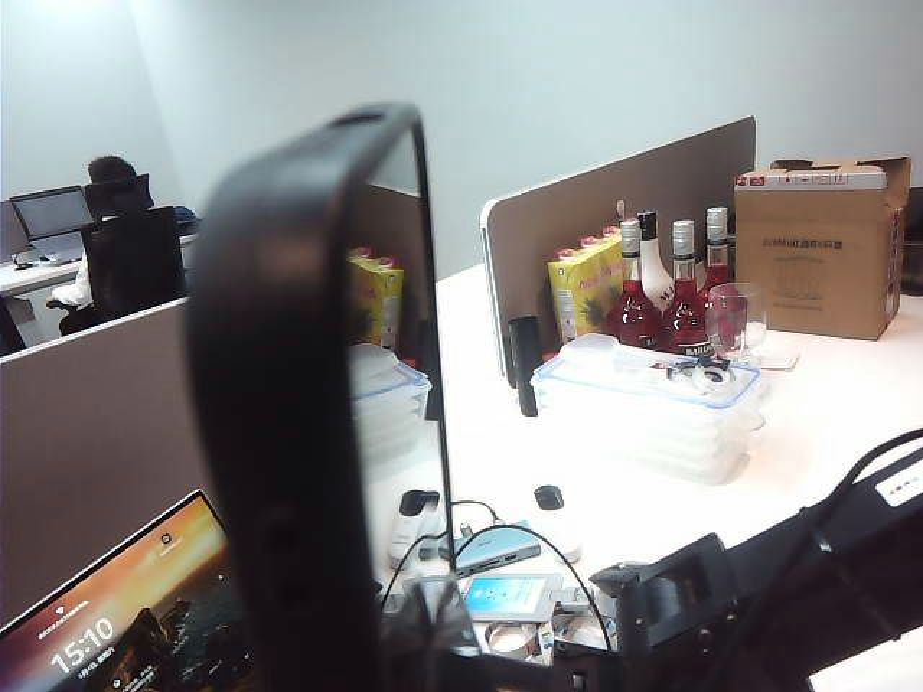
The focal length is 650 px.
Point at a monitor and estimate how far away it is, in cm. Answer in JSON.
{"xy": [52, 212], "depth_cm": 356.1}
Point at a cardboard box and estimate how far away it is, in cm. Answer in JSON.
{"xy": [818, 222], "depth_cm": 113.9}
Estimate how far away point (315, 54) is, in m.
3.24
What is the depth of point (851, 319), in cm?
115.7
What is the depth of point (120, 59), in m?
4.21
